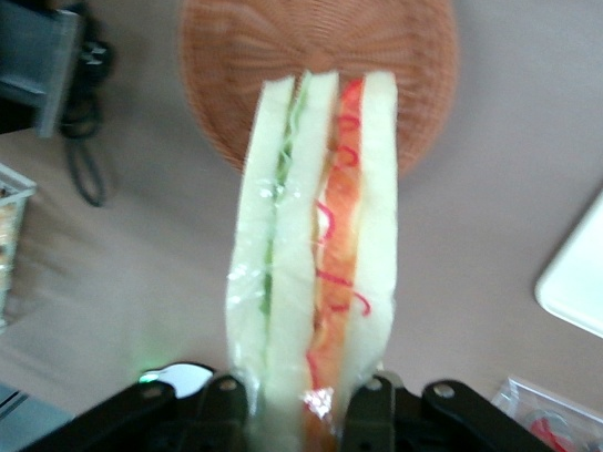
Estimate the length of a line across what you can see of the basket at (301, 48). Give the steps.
Physical size: about 28.7 cm
Opposite edges: (181, 48), (457, 48)
Size in the image = 457 - 181 = 276 px
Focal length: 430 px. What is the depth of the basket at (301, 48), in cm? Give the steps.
Distance = focal length * physical size / size in the image = 430 * 28.7 / 276 = 44.7 cm
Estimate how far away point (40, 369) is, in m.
0.77
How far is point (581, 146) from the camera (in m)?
0.46
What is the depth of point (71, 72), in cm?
49.0
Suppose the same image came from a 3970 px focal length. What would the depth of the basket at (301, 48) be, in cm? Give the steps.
Distance = focal length * physical size / size in the image = 3970 * 28.7 / 276 = 412.8 cm
